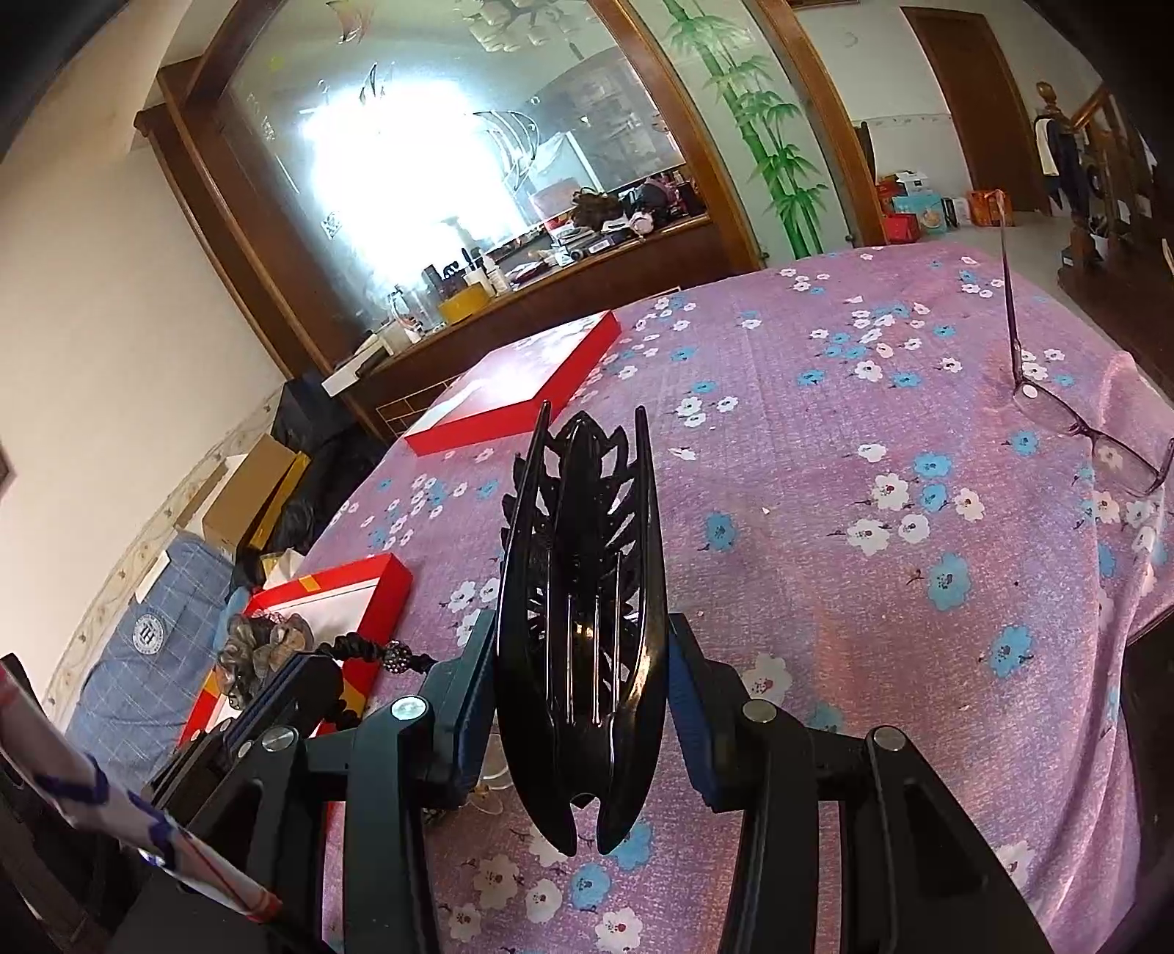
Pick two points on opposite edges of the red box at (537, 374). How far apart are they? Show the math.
Real size ≈ 32.7 cm
Endpoints: (414, 451), (619, 324)
Size in pixels = √((619 − 414)² + (451 − 324)²) = 241 px
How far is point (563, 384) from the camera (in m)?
0.488
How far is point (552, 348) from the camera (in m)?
0.552
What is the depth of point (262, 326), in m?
1.241
